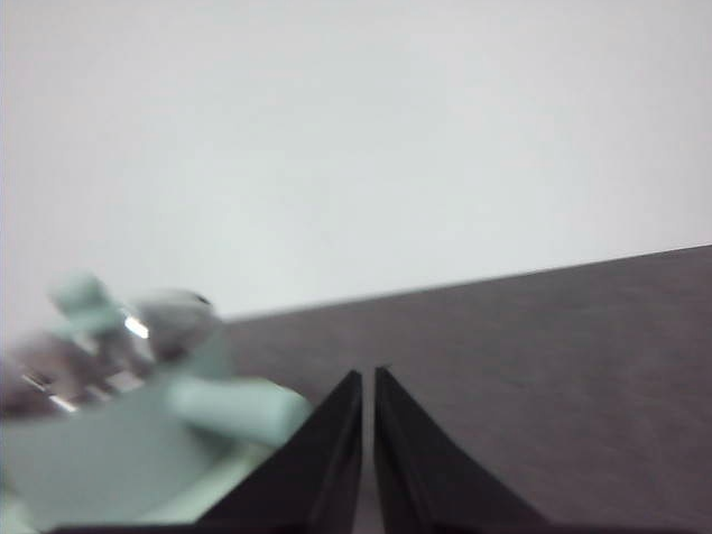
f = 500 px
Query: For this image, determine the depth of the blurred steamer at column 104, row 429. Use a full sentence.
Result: The distance between the lens and the blurred steamer at column 104, row 429 is 0.291 m.
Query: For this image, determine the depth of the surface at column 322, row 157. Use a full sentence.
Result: The distance between the lens and the surface at column 322, row 157 is 0.726 m.
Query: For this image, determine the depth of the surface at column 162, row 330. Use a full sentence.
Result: The distance between the lens and the surface at column 162, row 330 is 0.331 m.
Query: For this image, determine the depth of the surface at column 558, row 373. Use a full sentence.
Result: The distance between the lens and the surface at column 558, row 373 is 0.469 m.
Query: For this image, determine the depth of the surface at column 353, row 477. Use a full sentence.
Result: The distance between the lens and the surface at column 353, row 477 is 0.105 m.
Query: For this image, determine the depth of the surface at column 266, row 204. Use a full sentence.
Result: The distance between the lens and the surface at column 266, row 204 is 0.753 m.
